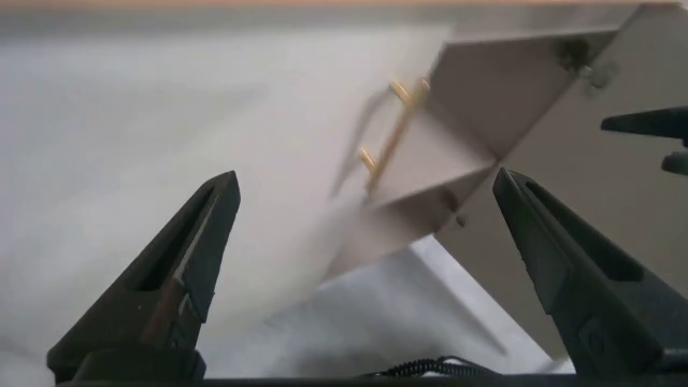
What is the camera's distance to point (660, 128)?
0.308 metres
